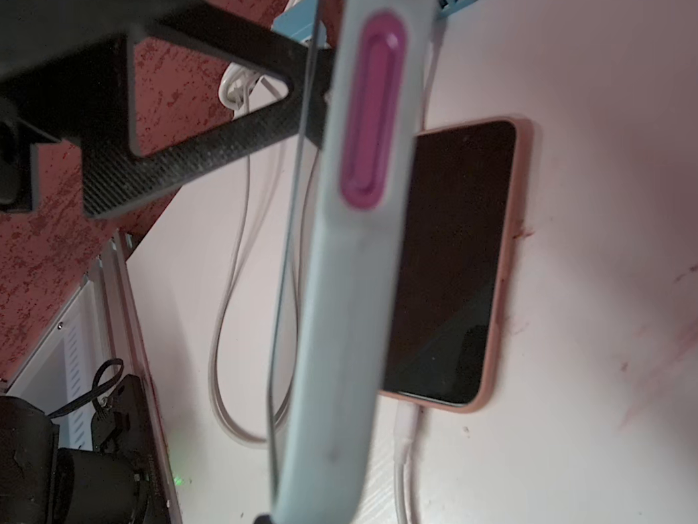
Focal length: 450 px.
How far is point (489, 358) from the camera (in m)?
0.21
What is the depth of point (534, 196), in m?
0.23
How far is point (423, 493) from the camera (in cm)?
21.8
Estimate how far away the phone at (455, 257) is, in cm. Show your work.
Physical size ≈ 14.7 cm
Endpoints: (435, 407), (474, 123)
Size in pixels = √((474 − 435)² + (407 − 123)²) = 287 px
Depth = focal length × physical size / size in pixels = 450 × 14.7 / 287 = 23.0 cm
